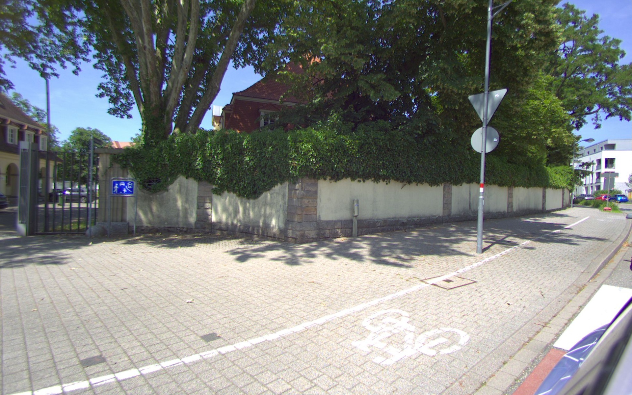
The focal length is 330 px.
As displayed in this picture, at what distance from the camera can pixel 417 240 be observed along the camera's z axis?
8856 mm

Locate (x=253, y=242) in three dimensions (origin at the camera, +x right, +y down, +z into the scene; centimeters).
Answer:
(-160, 129, 893)

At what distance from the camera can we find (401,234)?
32.4 feet

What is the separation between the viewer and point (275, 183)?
9.70 m

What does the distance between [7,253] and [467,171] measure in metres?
14.3

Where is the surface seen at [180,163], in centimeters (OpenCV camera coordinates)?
(-452, -100, 1129)

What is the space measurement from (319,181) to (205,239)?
3.78 meters

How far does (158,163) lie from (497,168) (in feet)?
45.6

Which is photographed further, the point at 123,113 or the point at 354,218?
the point at 123,113

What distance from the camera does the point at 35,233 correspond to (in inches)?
432

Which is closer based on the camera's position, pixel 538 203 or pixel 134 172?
pixel 134 172

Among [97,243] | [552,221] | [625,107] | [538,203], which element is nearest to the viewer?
[97,243]

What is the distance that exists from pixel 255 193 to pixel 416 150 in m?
5.46

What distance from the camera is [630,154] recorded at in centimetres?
7175

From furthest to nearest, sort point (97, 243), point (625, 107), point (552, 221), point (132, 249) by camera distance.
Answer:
1. point (625, 107)
2. point (552, 221)
3. point (97, 243)
4. point (132, 249)

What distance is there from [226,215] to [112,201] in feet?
13.2

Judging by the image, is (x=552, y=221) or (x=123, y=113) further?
(x=123, y=113)

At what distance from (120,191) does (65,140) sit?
51.2 meters

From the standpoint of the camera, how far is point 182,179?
11444 mm

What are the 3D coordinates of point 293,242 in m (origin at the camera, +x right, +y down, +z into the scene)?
(-0.49, 1.28, 8.85)

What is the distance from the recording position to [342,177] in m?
9.57

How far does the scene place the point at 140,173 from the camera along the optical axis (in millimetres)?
11444

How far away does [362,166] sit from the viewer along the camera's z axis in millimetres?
9718
